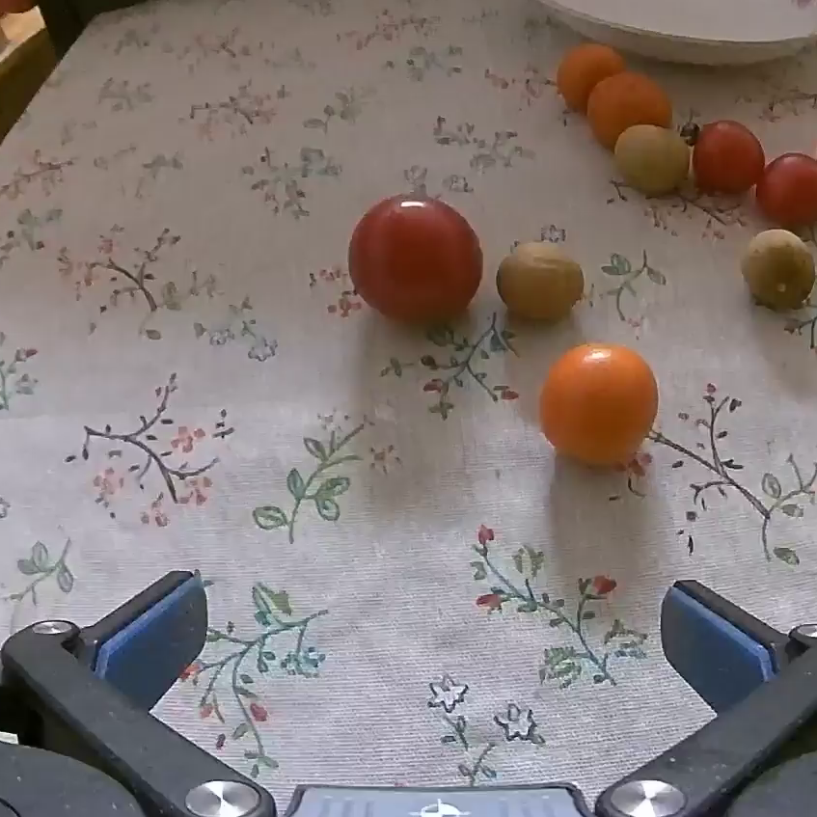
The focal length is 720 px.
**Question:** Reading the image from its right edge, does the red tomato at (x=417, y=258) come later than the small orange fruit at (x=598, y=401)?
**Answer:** yes

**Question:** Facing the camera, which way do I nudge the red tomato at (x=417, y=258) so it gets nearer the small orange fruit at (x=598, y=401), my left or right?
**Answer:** left

